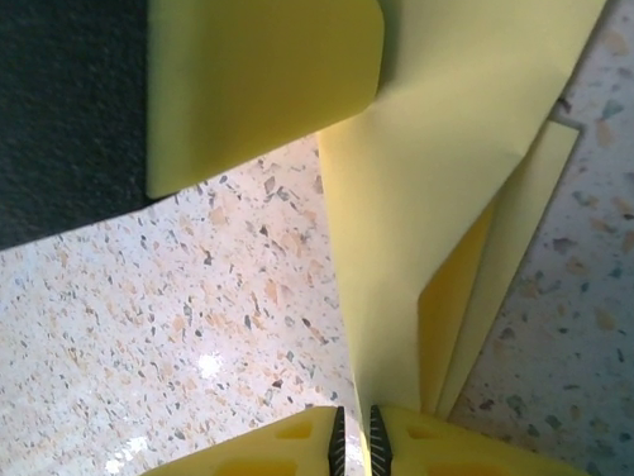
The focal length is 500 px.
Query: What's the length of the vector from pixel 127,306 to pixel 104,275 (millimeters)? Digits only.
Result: 12
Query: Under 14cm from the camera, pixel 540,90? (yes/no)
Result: yes
